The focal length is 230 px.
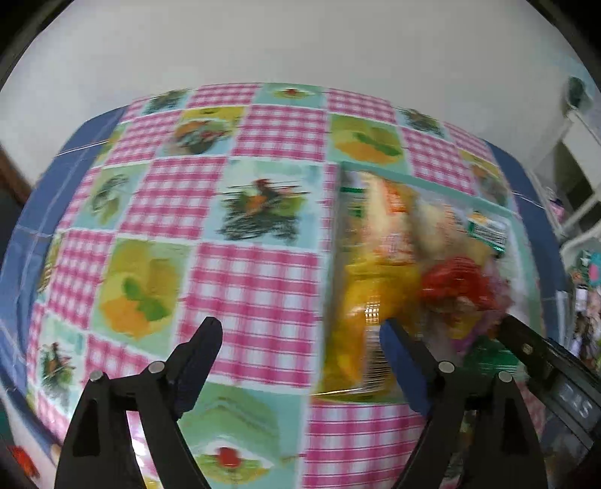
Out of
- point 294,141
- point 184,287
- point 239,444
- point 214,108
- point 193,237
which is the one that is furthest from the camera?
point 214,108

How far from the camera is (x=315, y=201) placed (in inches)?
9.66

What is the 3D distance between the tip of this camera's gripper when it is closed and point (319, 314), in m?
0.069

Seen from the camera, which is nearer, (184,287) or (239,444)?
(239,444)

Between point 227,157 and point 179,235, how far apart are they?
0.119 meters

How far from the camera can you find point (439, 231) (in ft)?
0.570

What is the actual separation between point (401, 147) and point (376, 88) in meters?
0.159

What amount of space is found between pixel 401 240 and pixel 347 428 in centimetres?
16.0

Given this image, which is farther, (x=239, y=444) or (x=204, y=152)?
(x=204, y=152)

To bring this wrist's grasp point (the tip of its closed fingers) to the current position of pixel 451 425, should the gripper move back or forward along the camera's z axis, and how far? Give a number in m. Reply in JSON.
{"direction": "back", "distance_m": 0.089}

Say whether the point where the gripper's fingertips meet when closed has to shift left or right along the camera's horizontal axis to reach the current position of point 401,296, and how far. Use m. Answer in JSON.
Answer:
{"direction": "right", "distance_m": 0.062}

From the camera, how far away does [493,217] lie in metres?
0.245

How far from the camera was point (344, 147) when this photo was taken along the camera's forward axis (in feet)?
0.914

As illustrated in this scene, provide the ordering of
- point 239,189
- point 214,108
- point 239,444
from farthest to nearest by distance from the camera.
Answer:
point 214,108 > point 239,189 > point 239,444

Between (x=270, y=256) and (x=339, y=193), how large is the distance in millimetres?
98

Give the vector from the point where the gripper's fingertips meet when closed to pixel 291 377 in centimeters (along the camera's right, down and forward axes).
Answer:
(-0.6, 6.3, 4.2)

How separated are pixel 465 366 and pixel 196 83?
0.602 m

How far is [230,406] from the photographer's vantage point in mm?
156

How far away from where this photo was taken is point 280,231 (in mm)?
227

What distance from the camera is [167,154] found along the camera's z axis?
0.875 ft

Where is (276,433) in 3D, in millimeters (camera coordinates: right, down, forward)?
(-19, 142, 148)

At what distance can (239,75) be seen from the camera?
0.323 meters

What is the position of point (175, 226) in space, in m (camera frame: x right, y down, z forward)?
(-0.135, -0.035, 0.224)

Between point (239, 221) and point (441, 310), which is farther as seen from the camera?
point (239, 221)

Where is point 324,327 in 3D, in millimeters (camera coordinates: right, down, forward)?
(20, 56, 180)

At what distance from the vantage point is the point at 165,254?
21.0 cm

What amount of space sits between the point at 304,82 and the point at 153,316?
1.432ft
